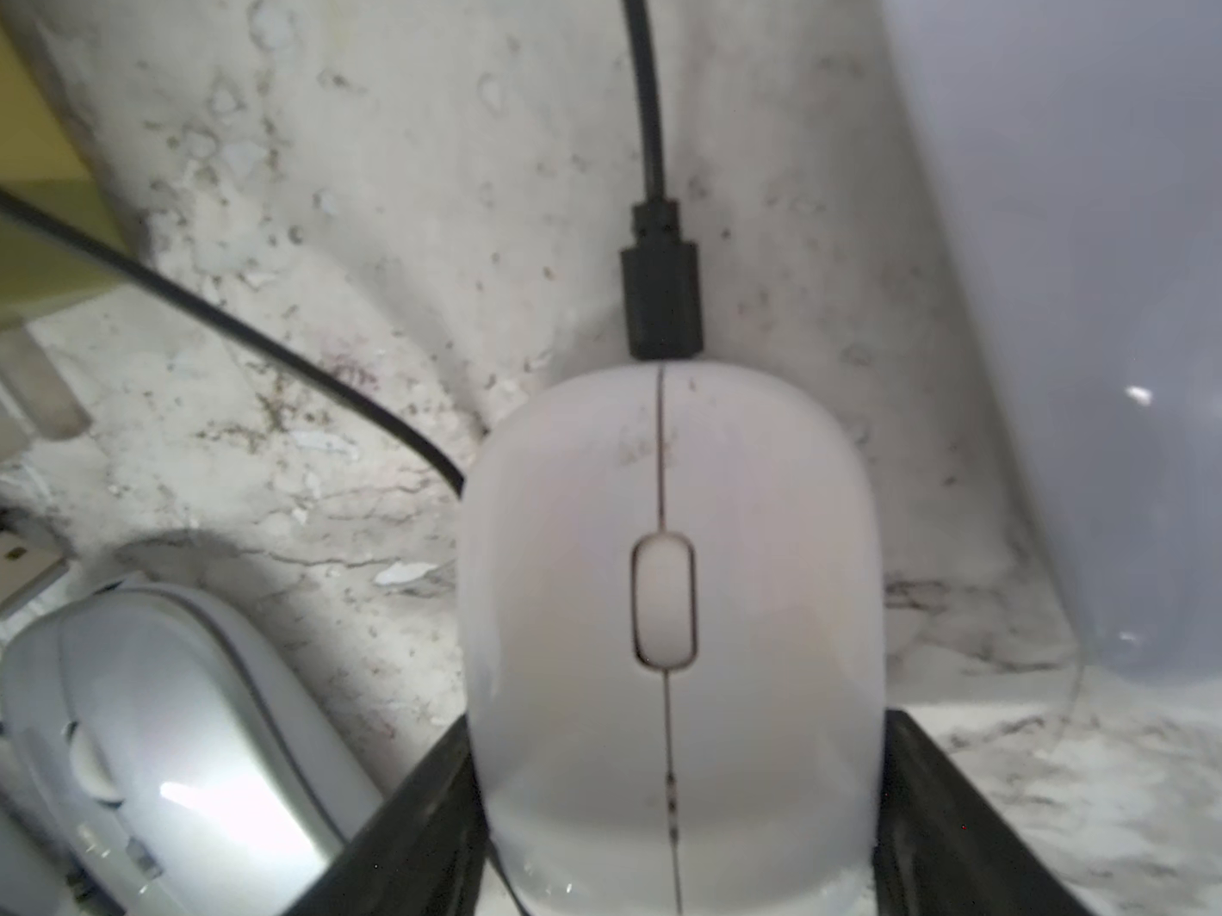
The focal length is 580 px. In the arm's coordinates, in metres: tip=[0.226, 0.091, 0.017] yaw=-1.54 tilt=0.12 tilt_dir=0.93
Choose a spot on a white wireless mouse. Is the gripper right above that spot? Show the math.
White wireless mouse: at (205, 788)
Going straight down, the gripper lands at: (675, 683)
Offset right in the picture ≈ -0.079 m
Offset up in the picture ≈ -0.010 m
Picture right, in the arm's axes = (cos(yaw), sin(yaw)) = (cos(-1.54), sin(-1.54)) = (0.031, -1.000)
Picture up, in the arm's axes = (-sin(yaw), cos(yaw)) = (1.000, 0.031)
Move = offset right · picture right + offset up · picture up = -0.079 · (0.031, -1.000) + (-0.010) · (1.000, 0.031) = (-0.012, 0.079) m
Target = tip + move = (0.226, 0.091) + (-0.012, 0.079) = (0.214, 0.170) m
Length of the move = √((-0.012)² + 0.079²) = 0.080 m
Lined up (within 0.02 m)? 0.080 ≥ 0.02, so no
